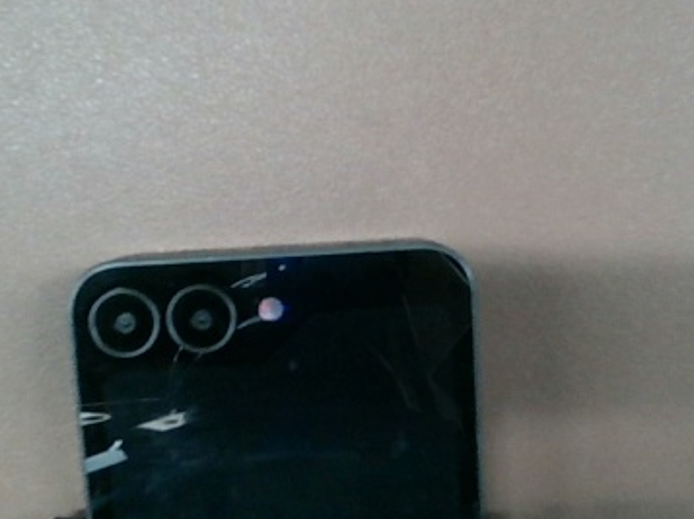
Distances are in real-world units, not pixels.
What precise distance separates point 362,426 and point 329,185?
1.80 inches

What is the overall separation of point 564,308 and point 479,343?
1.9 centimetres

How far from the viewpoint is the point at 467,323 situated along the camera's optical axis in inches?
5.44

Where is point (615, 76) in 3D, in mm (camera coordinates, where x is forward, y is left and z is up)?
(145, -52, 36)

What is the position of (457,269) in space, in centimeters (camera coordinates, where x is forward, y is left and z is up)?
(13.8, -2.0, -0.2)

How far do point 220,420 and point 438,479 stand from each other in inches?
1.63

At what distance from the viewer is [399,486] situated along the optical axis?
13.8cm

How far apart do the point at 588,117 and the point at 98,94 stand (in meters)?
0.094

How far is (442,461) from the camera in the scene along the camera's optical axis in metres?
0.138

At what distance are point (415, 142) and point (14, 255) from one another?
7.9 cm

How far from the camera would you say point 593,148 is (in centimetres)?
14.6

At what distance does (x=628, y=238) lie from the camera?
0.148 metres

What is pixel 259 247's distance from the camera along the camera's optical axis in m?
0.144

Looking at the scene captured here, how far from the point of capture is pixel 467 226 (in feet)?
0.480

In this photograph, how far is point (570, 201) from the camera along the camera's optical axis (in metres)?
0.147

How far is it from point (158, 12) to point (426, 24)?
50 mm

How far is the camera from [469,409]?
13.9 centimetres

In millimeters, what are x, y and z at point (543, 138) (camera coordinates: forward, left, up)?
(145, -38, 23)
